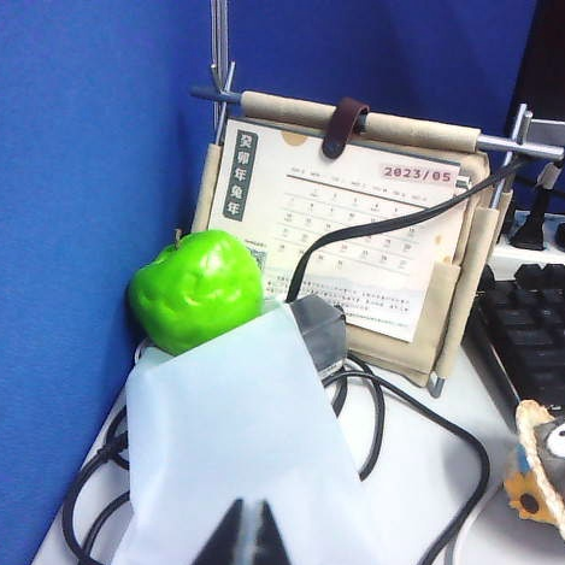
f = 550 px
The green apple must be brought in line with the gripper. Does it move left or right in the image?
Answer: right
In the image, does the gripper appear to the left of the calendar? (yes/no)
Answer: yes
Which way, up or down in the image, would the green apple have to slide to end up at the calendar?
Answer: up
